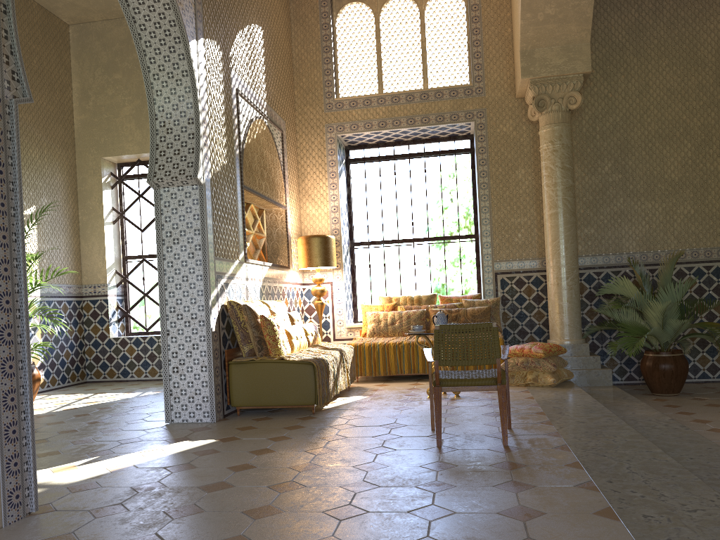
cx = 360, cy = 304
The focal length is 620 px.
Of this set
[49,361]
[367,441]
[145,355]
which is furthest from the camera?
[145,355]

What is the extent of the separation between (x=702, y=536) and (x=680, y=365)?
24.7 ft

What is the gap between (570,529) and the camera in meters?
3.83

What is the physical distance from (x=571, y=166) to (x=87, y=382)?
11087mm

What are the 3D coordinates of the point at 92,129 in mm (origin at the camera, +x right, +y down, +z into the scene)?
(-5925, -3877, 13788)

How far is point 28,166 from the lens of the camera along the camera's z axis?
1232 centimetres

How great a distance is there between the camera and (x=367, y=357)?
11466mm

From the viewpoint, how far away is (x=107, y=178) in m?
14.0

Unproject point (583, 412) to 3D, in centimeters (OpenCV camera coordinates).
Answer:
(272, 131, 758)

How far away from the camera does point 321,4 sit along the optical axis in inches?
508

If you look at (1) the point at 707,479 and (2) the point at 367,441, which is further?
(2) the point at 367,441

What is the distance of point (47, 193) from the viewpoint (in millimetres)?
12852

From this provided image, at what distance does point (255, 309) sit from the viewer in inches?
342

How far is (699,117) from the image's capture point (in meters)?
11.7

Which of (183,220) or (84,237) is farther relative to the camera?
(84,237)

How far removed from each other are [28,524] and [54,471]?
1596 mm

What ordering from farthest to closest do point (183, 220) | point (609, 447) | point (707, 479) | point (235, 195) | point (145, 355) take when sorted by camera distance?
point (145, 355) > point (235, 195) > point (183, 220) > point (609, 447) > point (707, 479)

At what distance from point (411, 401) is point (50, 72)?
34.3 feet

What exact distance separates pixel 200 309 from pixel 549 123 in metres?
7.23

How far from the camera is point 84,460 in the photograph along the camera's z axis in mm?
6320

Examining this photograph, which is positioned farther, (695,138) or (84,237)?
(84,237)

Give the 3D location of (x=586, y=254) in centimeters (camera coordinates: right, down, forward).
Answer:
(440, -97, 1208)

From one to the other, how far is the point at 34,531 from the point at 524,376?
753 cm
